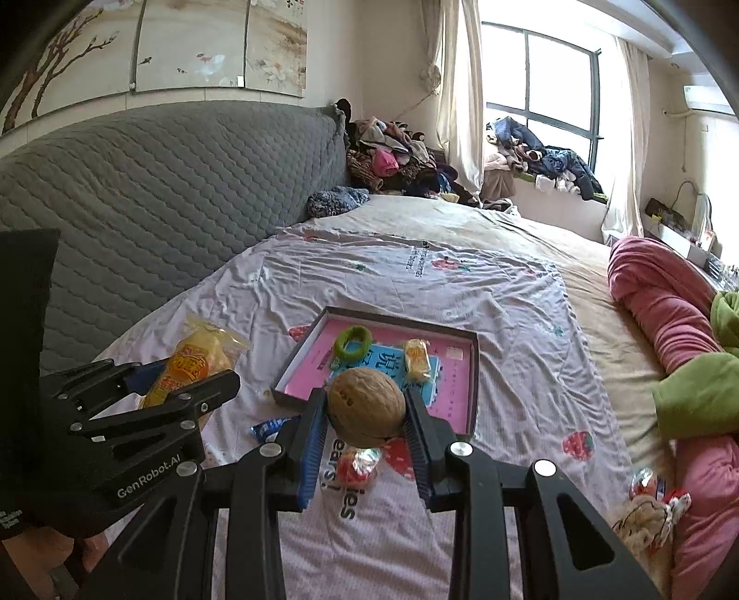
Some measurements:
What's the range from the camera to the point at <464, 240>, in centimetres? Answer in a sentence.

Looking through the camera, the point at <464, 240> is about 100.5 centimetres away.

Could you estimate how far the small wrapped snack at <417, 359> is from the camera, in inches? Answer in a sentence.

Seen from the camera, the small wrapped snack at <417, 359> lies at a depth of 18.1 inches.

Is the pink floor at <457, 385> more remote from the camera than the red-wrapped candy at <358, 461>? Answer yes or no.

yes

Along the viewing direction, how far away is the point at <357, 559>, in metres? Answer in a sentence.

Relative to the camera, the point at <357, 559> sits at a depth of 0.226 metres.

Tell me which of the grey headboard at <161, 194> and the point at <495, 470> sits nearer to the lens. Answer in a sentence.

Out of the grey headboard at <161, 194> and the point at <495, 470>, closest to the camera is the point at <495, 470>.

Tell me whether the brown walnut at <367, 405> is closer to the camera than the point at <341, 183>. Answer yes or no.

yes

